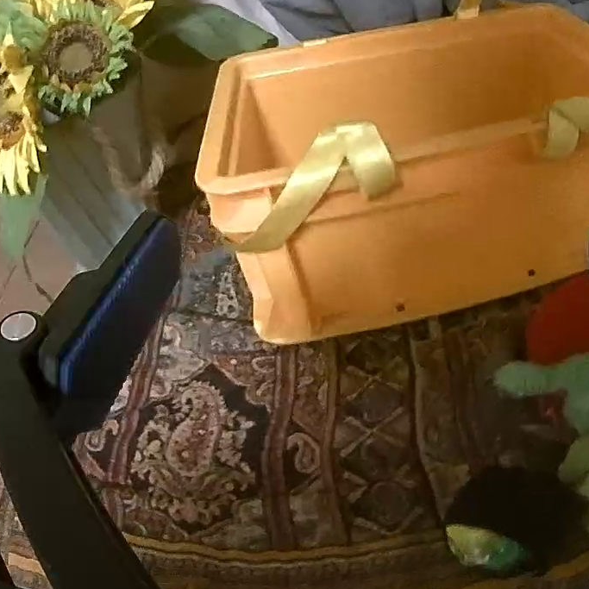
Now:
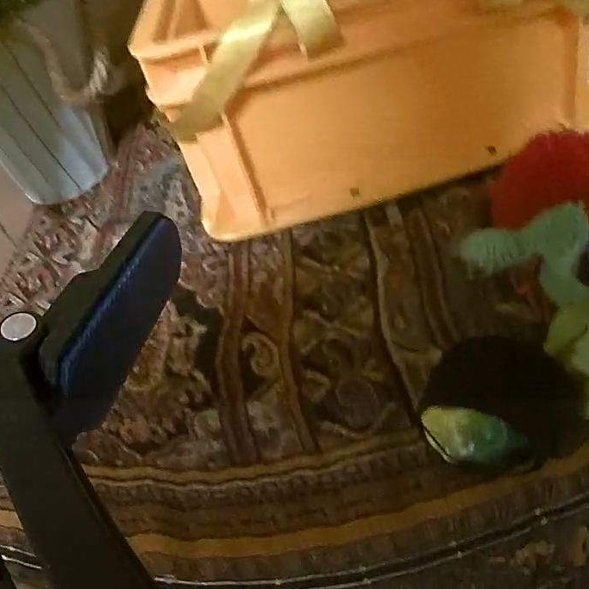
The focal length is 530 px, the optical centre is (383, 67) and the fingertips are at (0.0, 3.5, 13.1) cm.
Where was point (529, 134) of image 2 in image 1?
[569, 264]
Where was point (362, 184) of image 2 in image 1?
[408, 302]
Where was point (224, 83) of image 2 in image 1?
[288, 221]
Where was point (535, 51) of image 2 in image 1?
[581, 188]
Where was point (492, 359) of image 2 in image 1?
[512, 492]
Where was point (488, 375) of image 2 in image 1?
[508, 503]
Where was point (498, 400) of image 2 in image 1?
[514, 524]
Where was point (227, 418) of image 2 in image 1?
[269, 508]
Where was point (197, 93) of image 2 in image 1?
[262, 228]
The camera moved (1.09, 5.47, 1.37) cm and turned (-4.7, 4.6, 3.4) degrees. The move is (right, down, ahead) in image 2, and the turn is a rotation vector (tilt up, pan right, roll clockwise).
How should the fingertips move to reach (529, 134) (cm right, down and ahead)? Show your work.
In image 1: (569, 264)
Lens distortion: too large to triangulate
Estimated depth ≈ 35.2 cm
Right of the camera ≈ 10.0 cm
Down from the camera ≈ 4.5 cm
Offset = (right, down, depth) - fingertips = (10.0, 4.5, 35.2) - (0.0, 3.5, 13.1) = (10.0, 1.0, 22.1) cm
Is that point where the fingertips would close? no
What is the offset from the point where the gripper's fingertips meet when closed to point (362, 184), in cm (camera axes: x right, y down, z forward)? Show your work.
In image 1: (408, 302)
Lens distortion: too large to triangulate
Estimated depth ≈ 33.1 cm
Right of the camera = (x - centre x) * depth / focal length = (362 - 383) * 33.1 / 530 = -1.3 cm
Down from the camera = (y - centre y) * depth / focal length = (184 - 67) * 33.1 / 530 = 7.3 cm
Offset = (right, down, depth) - fingertips = (-1.3, 7.3, 33.1) - (0.0, 3.5, 13.1) = (-1.3, 3.8, 20.0) cm
Is that point where the fingertips would close? no
